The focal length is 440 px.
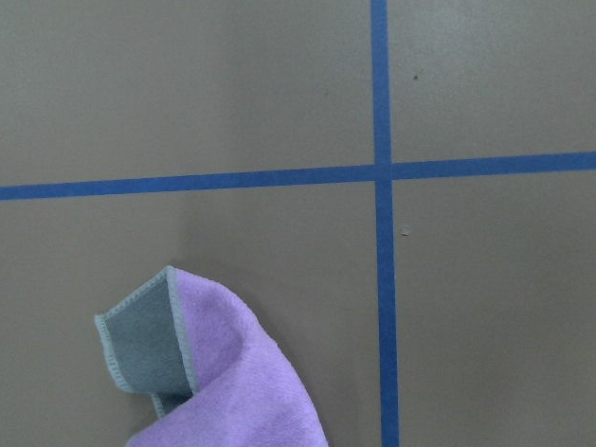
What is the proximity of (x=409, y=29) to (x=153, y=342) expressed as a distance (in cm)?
24.6

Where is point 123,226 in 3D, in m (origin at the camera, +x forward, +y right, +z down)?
(0.294, -0.117, 0.002)

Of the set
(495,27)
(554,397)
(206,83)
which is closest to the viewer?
(554,397)

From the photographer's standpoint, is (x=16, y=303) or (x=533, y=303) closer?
(x=533, y=303)

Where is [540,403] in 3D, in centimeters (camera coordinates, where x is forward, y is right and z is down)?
(23.5, 13.1, 9.8)

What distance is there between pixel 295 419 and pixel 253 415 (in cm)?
2.3

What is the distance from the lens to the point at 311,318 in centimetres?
26.4

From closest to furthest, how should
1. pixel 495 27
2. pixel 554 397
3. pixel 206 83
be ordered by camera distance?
1. pixel 554 397
2. pixel 495 27
3. pixel 206 83

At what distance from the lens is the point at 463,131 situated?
25.5 centimetres

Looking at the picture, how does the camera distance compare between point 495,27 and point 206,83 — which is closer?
point 495,27

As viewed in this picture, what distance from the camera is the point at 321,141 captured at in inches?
10.70

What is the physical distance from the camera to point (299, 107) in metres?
0.277

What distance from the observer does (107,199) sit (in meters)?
0.298

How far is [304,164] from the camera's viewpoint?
0.895 ft

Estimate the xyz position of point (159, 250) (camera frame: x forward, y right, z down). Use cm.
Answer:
(28.7, -9.1, 1.8)

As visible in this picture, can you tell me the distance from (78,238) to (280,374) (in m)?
0.171

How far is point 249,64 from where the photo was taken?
11.25 inches

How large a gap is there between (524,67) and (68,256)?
1.026 feet

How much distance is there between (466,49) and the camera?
25.9 cm

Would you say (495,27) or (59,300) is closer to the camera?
(495,27)

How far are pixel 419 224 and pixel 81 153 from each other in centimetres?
23.2

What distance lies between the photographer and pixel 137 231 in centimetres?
29.2

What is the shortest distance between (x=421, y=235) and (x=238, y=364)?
0.125m
